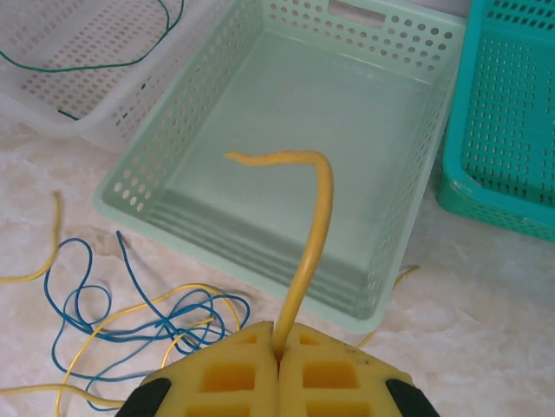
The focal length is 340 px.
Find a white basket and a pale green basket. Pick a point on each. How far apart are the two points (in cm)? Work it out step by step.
White basket: at (55, 34), depth ≈ 44.5 cm
Pale green basket: at (342, 80), depth ≈ 42.4 cm
Offset in the image plane ≈ 38.0 cm
Depth offset = 44.5 - 42.4 = 2.1 cm
Straight-line distance = √(offset in the image plane² + depth offset²) = √(38.0² + 2.1²) = 38.1 cm
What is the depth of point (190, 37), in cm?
33.3
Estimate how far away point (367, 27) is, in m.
0.394
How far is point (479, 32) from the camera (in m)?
0.313
